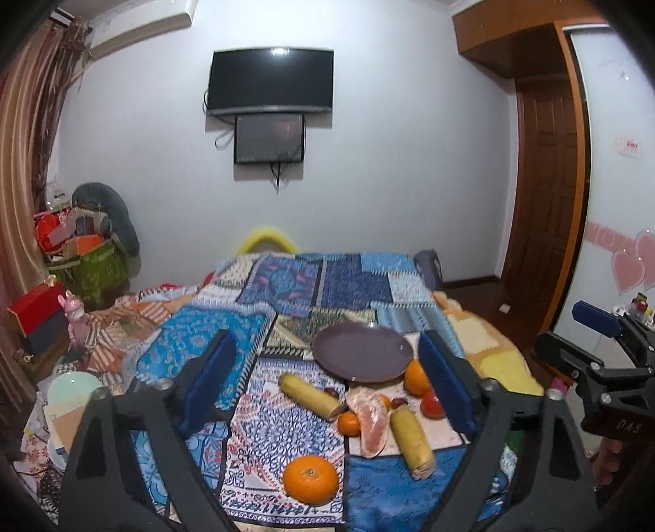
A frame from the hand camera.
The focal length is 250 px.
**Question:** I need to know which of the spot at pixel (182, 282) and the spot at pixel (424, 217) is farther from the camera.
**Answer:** the spot at pixel (424, 217)

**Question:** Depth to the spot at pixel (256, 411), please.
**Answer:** 0.31 meters

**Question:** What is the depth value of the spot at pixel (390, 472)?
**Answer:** 0.22 meters

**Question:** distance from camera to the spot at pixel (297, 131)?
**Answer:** 1.25 meters

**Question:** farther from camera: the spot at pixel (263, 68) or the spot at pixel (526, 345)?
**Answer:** the spot at pixel (526, 345)

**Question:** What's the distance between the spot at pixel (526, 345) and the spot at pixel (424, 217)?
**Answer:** 1.18 meters

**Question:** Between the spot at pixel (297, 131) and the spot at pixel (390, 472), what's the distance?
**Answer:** 1.44 meters

